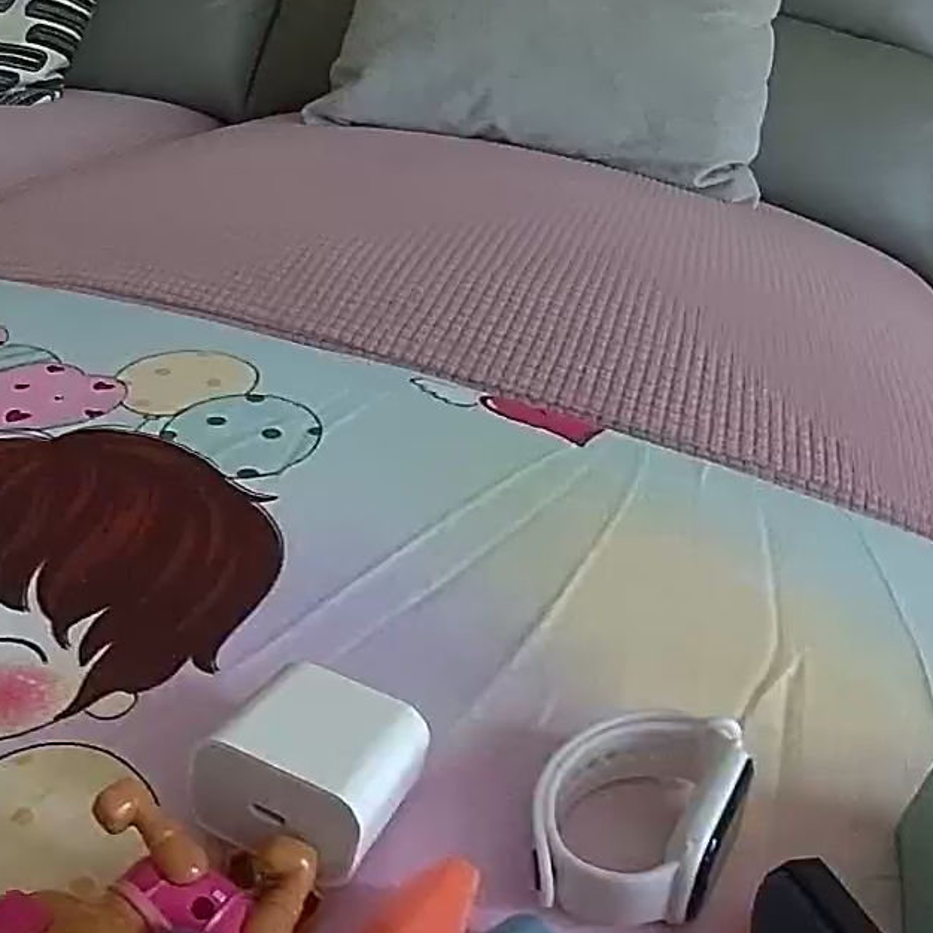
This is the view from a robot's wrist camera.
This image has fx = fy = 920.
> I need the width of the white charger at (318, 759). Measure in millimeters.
roughly 43mm
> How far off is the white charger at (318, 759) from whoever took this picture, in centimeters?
It's 19.6cm away.
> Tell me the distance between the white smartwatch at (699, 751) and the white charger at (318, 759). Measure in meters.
The distance is about 0.096m.
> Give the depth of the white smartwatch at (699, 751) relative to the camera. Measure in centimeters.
I'd say 21.6cm.
